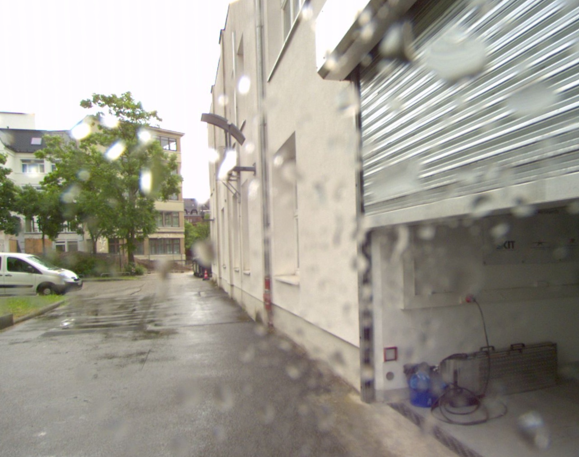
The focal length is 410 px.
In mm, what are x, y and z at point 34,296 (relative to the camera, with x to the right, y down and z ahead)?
(-9496, 2577, 15339)

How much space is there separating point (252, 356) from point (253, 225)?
3.29 metres

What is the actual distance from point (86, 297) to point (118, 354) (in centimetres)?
1177

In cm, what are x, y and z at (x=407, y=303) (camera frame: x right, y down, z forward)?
(113, 72, 383)

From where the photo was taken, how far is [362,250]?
12.3ft

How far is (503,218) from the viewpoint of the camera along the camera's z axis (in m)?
2.07

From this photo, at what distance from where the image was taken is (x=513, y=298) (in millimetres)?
4199

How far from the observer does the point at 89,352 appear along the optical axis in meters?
7.12

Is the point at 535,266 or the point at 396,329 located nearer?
the point at 396,329

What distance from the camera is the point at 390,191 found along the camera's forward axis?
3267mm

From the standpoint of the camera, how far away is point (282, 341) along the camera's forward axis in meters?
6.70

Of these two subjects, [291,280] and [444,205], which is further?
[291,280]

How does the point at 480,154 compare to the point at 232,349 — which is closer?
the point at 480,154

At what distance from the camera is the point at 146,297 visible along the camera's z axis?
638 inches

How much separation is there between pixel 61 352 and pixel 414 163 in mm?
7330

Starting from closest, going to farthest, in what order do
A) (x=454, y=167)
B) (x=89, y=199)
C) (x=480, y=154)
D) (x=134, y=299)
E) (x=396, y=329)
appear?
(x=480, y=154)
(x=454, y=167)
(x=396, y=329)
(x=134, y=299)
(x=89, y=199)

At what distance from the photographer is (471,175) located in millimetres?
2276

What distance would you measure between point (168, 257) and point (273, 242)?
193ft

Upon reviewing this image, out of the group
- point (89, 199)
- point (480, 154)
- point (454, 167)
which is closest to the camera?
point (480, 154)

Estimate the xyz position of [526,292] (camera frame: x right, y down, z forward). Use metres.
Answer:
(2.51, 0.69, 4.25)

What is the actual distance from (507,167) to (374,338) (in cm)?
220

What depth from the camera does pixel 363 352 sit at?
3752mm

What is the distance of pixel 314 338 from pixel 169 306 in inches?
360
